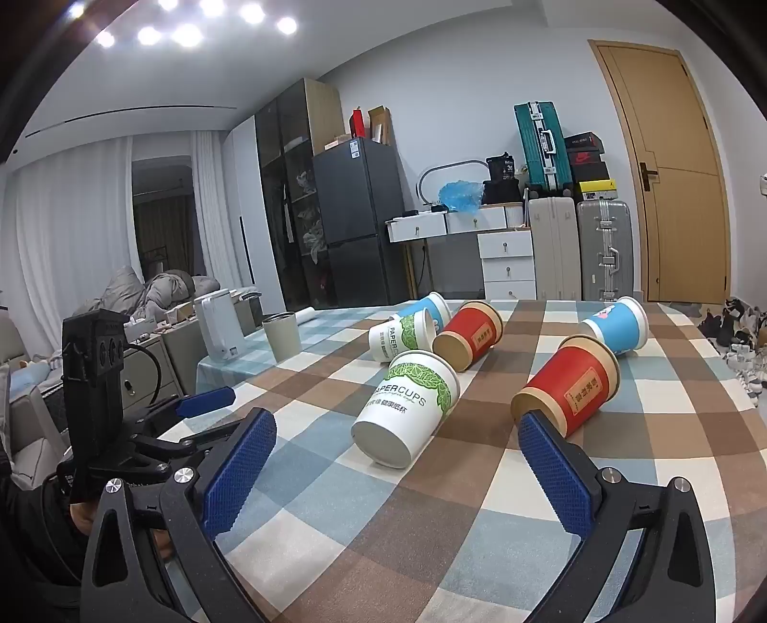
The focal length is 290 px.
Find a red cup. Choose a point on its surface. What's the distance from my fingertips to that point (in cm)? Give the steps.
Where the fingertips would meet: pixel (398, 412), depth ~ 12.9 cm
Red cup: pixel (475, 329), depth ~ 34.5 cm
Ahead = object depth - fingertip depth = 34.5 - 12.9 = 21.6 cm
Right of the fingertips ~ 9.4 cm
Down from the fingertips ~ -3.8 cm
Total distance = sqrt(ahead**2 + right**2 + down**2) = sqrt(21.6**2 + 9.4**2 + (-3.8)**2) = 23.9 cm
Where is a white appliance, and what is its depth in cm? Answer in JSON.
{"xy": [216, 317], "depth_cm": 80.8}
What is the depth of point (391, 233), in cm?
212.9
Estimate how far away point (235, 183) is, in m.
2.832
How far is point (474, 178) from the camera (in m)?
2.078
